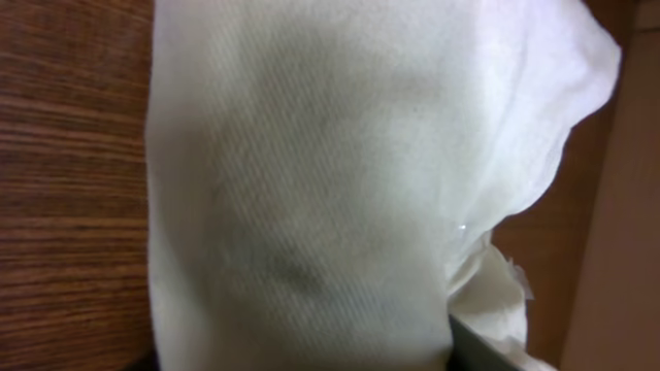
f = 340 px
nearest to cam (point column 429, row 305|point column 496, row 232) = Point column 429, row 305
camera range to point column 593, row 168 = 0.369 metres
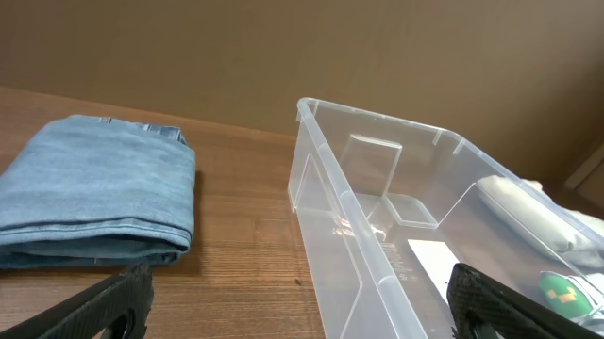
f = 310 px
nearest to cam (point column 550, row 148|point column 179, row 169) = Point column 179, row 169
camera range to point column 156, row 58 = 0.508 metres
